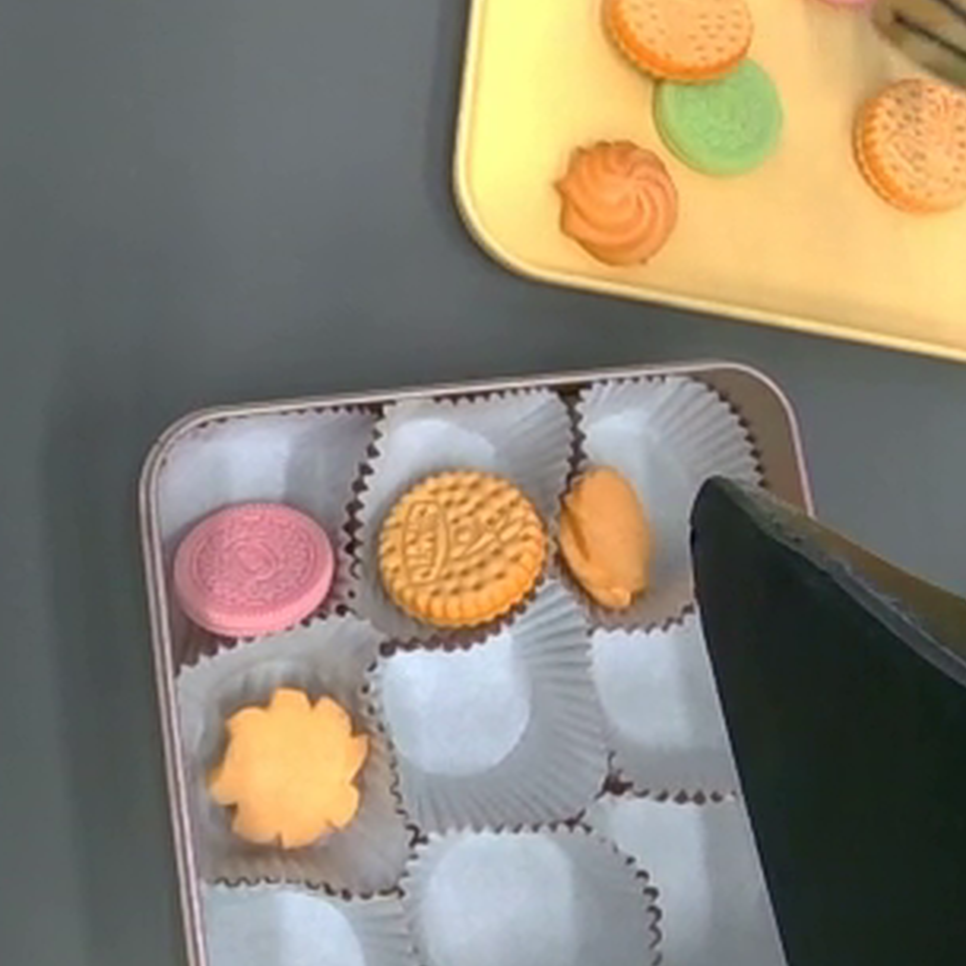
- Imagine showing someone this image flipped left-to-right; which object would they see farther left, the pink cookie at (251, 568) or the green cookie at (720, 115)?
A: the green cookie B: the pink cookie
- A
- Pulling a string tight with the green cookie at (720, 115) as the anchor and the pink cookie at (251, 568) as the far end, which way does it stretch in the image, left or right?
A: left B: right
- A
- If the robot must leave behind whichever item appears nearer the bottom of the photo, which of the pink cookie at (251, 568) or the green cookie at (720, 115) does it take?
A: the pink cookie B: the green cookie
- B
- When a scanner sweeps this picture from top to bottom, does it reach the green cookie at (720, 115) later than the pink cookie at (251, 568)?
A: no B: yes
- A
